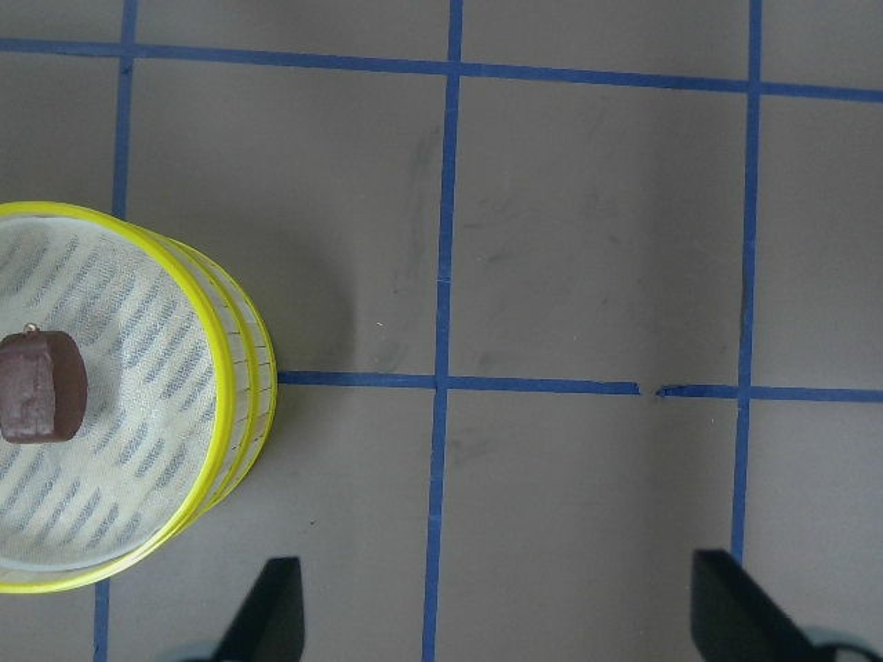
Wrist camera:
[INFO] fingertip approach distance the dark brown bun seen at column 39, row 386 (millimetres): 188
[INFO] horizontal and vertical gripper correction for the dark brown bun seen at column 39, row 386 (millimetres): 233 left, 11 up
